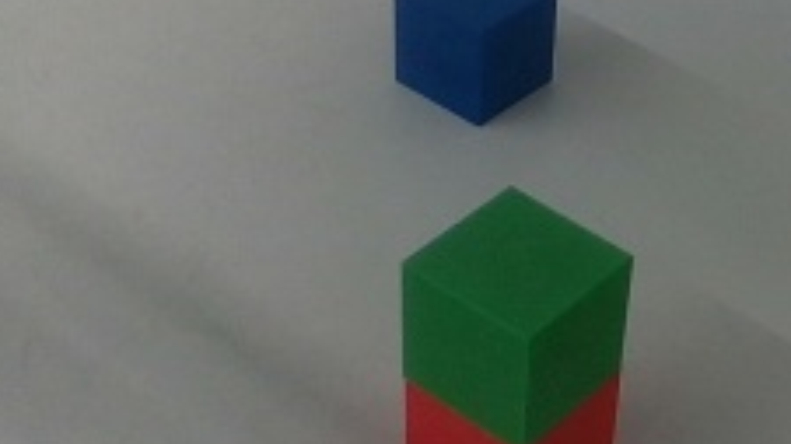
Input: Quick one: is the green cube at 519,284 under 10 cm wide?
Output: Yep.
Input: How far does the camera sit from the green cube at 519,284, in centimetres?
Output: 47.1 cm.
